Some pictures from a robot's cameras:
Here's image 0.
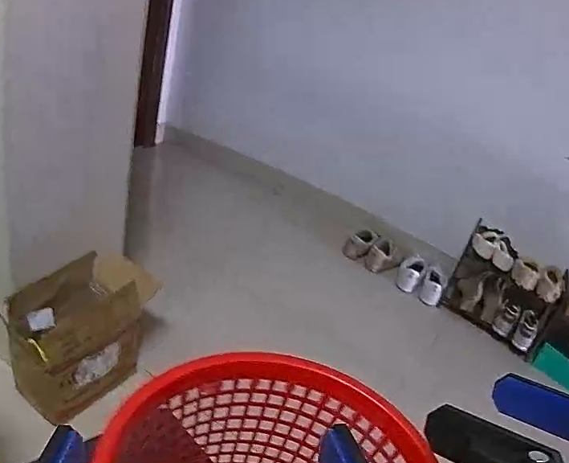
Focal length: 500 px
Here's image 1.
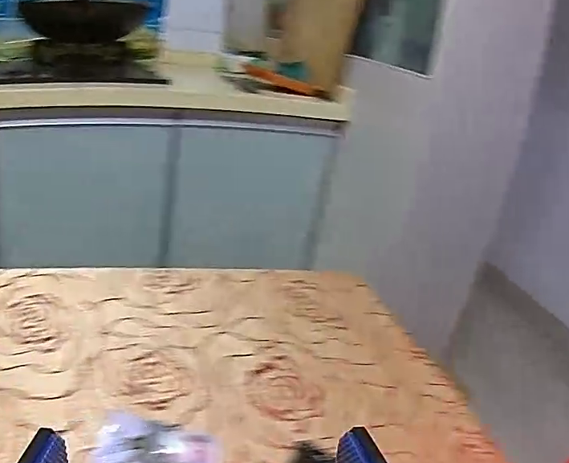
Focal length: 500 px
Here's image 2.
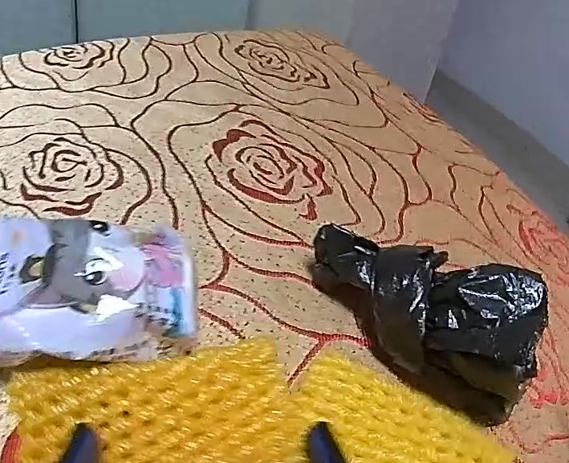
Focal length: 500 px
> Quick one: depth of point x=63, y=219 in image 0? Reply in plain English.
Point x=63, y=219 in image 0 sits 0.938 m from the camera.
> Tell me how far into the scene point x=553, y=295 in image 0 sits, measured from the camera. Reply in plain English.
Point x=553, y=295 in image 0 appears at a camera distance of 1.498 m.
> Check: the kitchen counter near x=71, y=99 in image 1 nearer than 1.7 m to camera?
yes
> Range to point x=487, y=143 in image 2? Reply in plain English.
The distance from the camera to point x=487, y=143 in image 2 is 1.968 m.
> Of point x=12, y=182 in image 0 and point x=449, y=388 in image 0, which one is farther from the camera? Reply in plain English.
Of point x=449, y=388 in image 0 and point x=12, y=182 in image 0, the more distant from the viewpoint is point x=449, y=388 in image 0.
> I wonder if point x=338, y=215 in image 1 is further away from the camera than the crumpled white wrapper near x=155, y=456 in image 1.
yes
